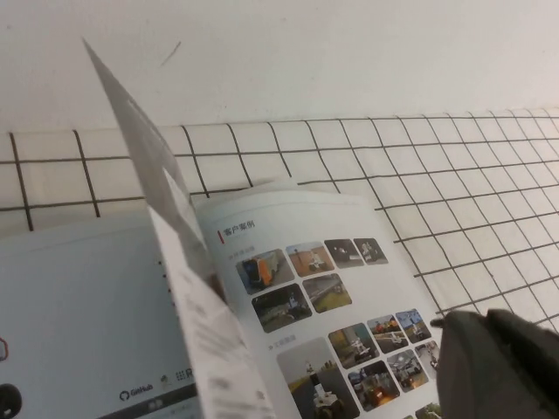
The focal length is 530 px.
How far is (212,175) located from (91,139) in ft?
0.36

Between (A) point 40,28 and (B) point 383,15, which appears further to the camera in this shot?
(B) point 383,15

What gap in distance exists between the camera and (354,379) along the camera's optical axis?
1.285 ft

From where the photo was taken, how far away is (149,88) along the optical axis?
17.79 inches

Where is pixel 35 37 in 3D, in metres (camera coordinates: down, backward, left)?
(-0.122, -0.361, 0.163)

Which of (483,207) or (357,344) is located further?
(483,207)

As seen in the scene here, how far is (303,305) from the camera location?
0.41m

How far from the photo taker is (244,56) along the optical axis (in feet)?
1.52

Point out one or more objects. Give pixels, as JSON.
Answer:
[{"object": "page", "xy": [167, 201]}]

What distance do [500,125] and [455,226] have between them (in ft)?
0.86

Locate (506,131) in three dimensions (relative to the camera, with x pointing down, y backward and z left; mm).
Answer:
(-126, -785, -340)

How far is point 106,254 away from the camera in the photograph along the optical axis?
0.37 metres

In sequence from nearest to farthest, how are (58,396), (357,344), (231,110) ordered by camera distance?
(58,396), (357,344), (231,110)

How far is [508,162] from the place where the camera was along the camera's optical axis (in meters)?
0.74

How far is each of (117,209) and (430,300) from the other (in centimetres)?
31.0

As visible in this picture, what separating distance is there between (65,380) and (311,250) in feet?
0.70

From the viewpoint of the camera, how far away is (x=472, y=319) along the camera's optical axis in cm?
10.5

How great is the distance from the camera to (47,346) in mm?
328
